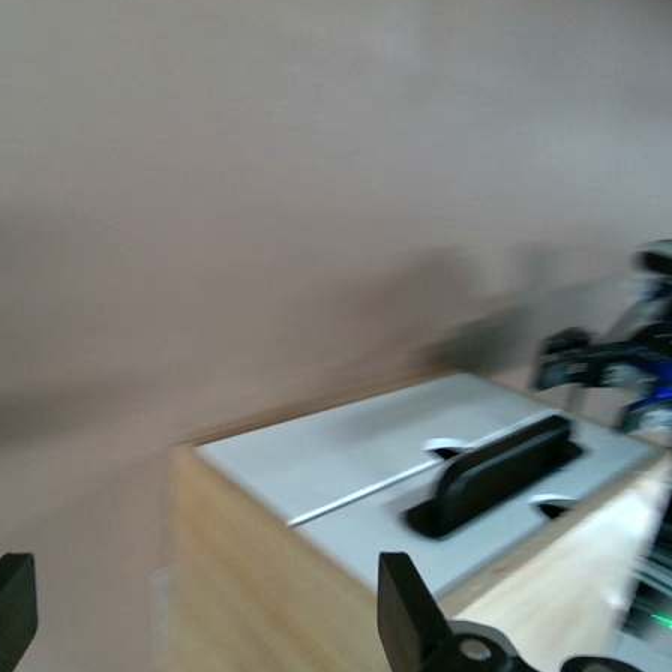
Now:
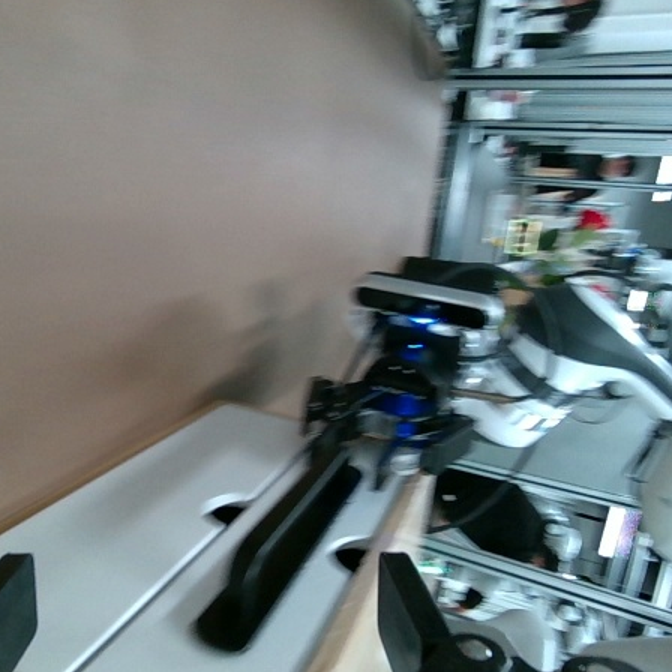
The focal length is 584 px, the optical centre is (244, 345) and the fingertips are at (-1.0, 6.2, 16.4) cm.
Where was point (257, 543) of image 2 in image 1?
[463, 468]
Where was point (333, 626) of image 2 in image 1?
[521, 547]
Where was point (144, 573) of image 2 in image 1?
[371, 475]
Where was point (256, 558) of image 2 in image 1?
[461, 478]
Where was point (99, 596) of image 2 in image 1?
[335, 479]
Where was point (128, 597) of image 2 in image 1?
[356, 486]
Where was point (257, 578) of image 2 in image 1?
[459, 493]
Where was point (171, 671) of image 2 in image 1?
[382, 535]
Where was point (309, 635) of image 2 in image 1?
[498, 547]
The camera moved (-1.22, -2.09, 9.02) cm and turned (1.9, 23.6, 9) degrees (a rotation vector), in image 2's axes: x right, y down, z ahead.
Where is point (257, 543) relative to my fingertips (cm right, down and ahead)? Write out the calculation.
In image 1: (463, 468)
Lens distortion: small
Without the rotation = (463, 468) rotated by (-1.9, -23.6, -9) degrees = (231, 464)
Disparity in y = 464 - 543 = -79 px
Pixels from centre = 464 - 345 = 119 px
Depth = (focal length * move down - pixels from centre * move ahead) / disparity = (584 * (-2.09) - 119 * 9.02) / (-79) = (-1220.56 - 1073.38) / (-79) = -2293.94 / (-79) = 29.0 cm
Right of the camera = (x - centre x) * depth / focal length = (257 - 244) * 29.0 / 584 = 0.6 cm
Down from the camera = (y - centre y) * depth / focal length = (543 - 345) * 29.0 / 584 = 9.8 cm
From the fingertips = (right, down, depth) - fingertips = (0.6, 9.8, 29.0) - (-1.0, 6.2, 16.4) = (1.6, 3.6, 12.6) cm
Would the fingertips close on that exact spot? no
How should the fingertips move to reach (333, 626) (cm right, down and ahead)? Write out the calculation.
In image 1: (521, 547)
Lens distortion: small
Without the rotation = (521, 547) rotated by (-1.9, -23.6, -9) degrees = (290, 523)
Disparity in y = 523 - 626 = -103 px
Pixels from centre = 523 - 345 = 178 px
Depth = (focal length * move down - pixels from centre * move ahead) / disparity = (584 * (-2.09) - 178 * 9.02) / (-103) = (-1220.56 - 1605.56) / (-103) = -2826.12 / (-103) = 27.4 cm
Right of the camera ≈ 4.2 cm
Down from the camera ≈ 13.4 cm
From the fingertips = (right, down, depth) - fingertips = (4.2, 13.4, 27.4) - (-1.0, 6.2, 16.4) = (5.2, 7.2, 11.0) cm
Would the fingertips close on that exact spot? no
